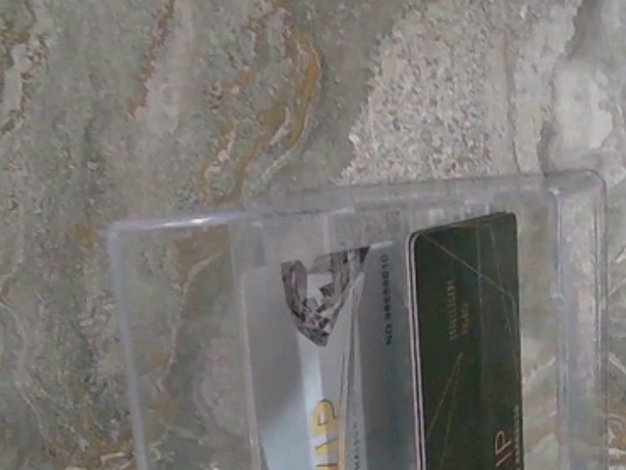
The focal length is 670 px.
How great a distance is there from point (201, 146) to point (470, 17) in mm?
89

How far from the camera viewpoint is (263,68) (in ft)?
0.671

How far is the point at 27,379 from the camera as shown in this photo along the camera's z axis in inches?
9.36

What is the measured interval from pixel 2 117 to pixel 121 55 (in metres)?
0.049

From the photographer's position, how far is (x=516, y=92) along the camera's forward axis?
0.188 metres

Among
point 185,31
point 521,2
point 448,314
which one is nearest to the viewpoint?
point 448,314

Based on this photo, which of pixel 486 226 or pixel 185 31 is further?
pixel 185 31

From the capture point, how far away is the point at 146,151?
0.217 meters

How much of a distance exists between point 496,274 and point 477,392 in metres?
0.032

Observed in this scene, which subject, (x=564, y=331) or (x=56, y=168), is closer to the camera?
(x=564, y=331)

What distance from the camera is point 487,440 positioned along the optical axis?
173mm

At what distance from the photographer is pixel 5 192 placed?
231 mm

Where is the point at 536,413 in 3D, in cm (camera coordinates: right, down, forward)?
(6.7, 5.3, 19.5)

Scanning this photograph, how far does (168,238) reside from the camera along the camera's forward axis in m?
0.218

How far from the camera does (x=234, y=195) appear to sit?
8.32 inches

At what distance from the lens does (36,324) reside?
0.234 meters

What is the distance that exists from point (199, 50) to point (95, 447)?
141mm

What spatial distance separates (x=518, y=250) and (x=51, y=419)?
0.172 meters

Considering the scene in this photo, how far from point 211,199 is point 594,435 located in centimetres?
13.8

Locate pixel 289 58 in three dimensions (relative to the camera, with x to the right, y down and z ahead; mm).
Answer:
(-7, -52, 202)

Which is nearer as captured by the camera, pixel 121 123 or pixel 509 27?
pixel 509 27

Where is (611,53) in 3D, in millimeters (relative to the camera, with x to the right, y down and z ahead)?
(81, -49, 181)

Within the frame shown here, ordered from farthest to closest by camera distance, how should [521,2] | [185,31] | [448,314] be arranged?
[185,31] > [521,2] > [448,314]
